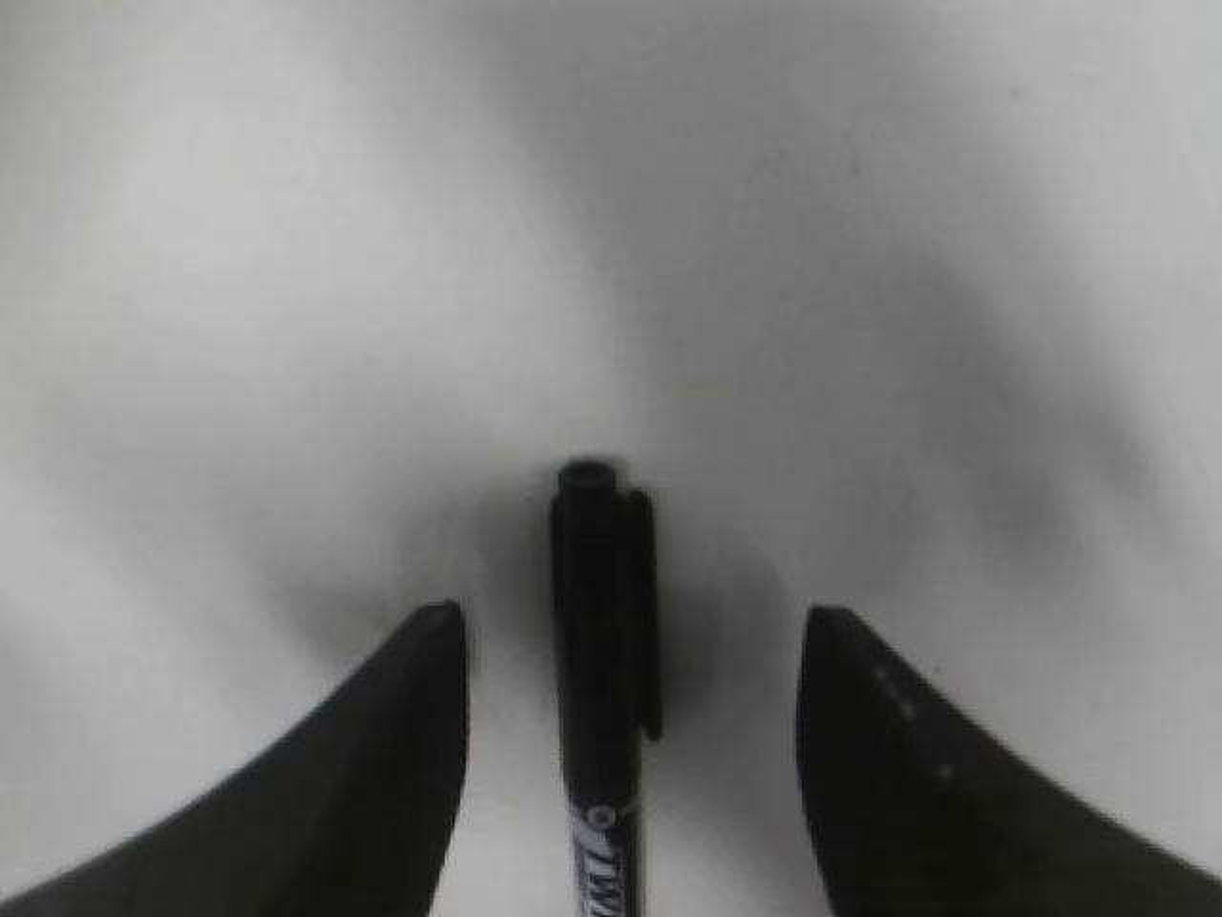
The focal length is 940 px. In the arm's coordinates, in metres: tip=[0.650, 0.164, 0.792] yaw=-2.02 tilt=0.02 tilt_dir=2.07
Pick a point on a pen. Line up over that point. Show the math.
Pen: at (604, 577)
Spot straight below the gripper: (629, 656)
Error right in the image: about -0.003 m
Error up in the image: about 0.012 m
Image right, in the arm's axes = (cos(yaw), sin(yaw)) = (cos(-2.02), sin(-2.02)) = (-0.434, -0.901)
Image up, in the arm's axes = (-sin(yaw), cos(yaw)) = (0.901, -0.434)
Move = error right * image right + error up * image up = -0.003 * (-0.434, -0.901) + 0.012 * (0.901, -0.434) = (0.012, -0.003) m
New position = tip + move = (0.650, 0.164) + (0.012, -0.003) = (0.662, 0.161) m
Distance to move = sqrt(0.012^2 + (-0.003)^2) = 0.012 m
Already lined up (within 0.02 m)? 0.012 < 0.02, so yes
